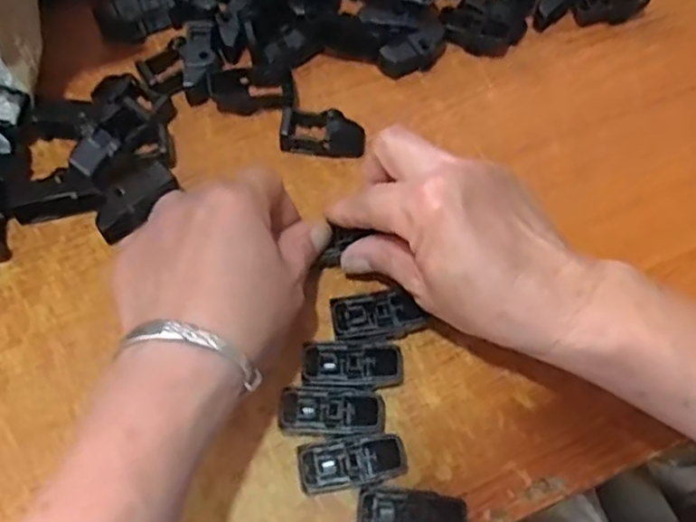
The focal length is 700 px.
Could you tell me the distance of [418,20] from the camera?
1.451 feet

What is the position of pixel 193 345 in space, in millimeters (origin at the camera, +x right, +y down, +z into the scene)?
(-60, 33, 270)

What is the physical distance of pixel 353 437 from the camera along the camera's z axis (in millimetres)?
333

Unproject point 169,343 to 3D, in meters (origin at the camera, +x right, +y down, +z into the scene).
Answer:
(-0.069, 0.032, 0.272)

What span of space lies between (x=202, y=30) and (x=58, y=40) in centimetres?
9.3

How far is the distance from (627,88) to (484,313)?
0.735 ft

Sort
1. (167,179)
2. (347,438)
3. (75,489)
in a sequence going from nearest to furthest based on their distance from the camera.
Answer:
(75,489) < (347,438) < (167,179)

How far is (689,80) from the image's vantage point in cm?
44.4

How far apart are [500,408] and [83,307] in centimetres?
22.5

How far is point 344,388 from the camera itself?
1.123 ft

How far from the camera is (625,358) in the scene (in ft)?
0.941

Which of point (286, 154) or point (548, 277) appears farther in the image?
point (286, 154)

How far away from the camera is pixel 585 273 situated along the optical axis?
30.2 centimetres

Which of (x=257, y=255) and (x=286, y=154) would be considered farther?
(x=286, y=154)

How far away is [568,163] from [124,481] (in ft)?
1.008

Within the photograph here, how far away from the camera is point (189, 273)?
0.957ft

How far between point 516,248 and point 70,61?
301 mm

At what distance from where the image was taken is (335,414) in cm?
33.9

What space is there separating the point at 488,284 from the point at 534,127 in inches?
6.46

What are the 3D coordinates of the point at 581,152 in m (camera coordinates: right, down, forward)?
(0.141, -0.066, 0.423)

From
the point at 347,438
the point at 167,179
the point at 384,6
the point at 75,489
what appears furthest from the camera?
the point at 384,6

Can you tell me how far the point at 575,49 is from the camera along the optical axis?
45.2cm

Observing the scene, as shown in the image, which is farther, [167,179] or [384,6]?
[384,6]
